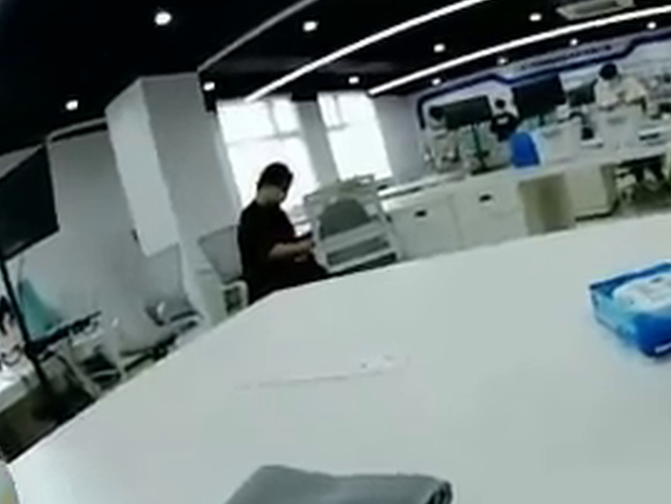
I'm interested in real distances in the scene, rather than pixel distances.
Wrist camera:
Euclidean point (360, 378)–point (83, 435):
0.54 m
proximity winner point (437, 220) vs point (83, 435):
point (83, 435)
distance from camera to point (360, 378):
0.61 m
point (460, 103) depth value:
5.58 m
dist point (437, 220) to point (113, 175):
3.15 m
point (559, 41) depth (from camera):
5.24 m
